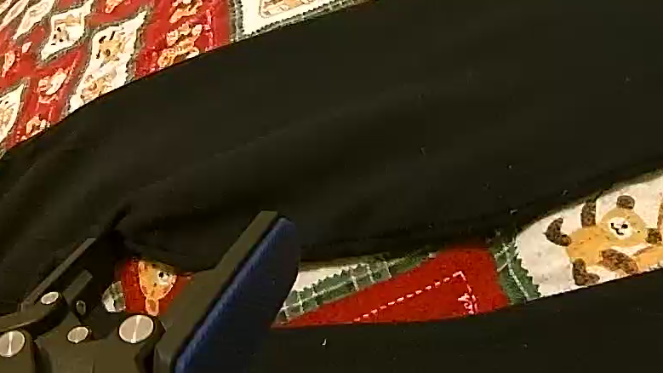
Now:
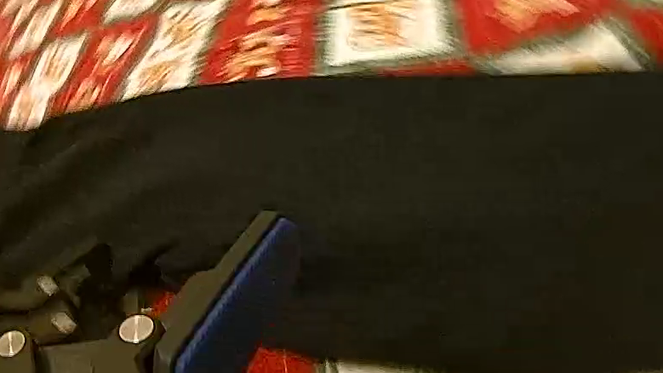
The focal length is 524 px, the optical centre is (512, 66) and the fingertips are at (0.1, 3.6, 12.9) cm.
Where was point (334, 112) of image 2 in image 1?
[254, 65]
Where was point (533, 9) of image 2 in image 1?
out of view
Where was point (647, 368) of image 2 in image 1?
[563, 207]
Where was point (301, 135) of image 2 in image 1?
[229, 91]
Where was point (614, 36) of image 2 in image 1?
out of view
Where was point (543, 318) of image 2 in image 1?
[453, 174]
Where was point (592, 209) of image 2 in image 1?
[480, 76]
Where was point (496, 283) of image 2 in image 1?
[408, 157]
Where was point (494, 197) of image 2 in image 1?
[396, 90]
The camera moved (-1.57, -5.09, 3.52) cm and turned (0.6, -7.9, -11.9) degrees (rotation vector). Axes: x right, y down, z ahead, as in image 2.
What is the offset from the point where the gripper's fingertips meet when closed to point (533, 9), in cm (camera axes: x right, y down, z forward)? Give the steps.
In image 1: out of view, so can't triangulate
Depth ≈ 33.1 cm
Right of the camera = (x - centre x) × depth / focal length = (533 - 512) × 33.1 / 524 = 1.3 cm
Down from the camera = (y - centre y) × depth / focal length = (9 - 66) × 33.1 / 524 = -3.6 cm
Offset = (right, down, depth) - fingertips = (1.3, -3.6, 33.1) - (0.1, 3.6, 12.9) = (1.2, -7.2, 20.2) cm
Between the fingers? no
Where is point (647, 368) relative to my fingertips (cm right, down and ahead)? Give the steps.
In image 1: (563, 207)
Lens distortion: too large to triangulate
Depth ≈ 15.9 cm
Right of the camera ≈ 4.8 cm
Down from the camera ≈ 10.7 cm
Offset = (right, down, depth) - fingertips = (4.8, 10.7, 15.9) - (0.1, 3.6, 12.9) = (4.7, 7.1, 3.0) cm
Between the fingers? no
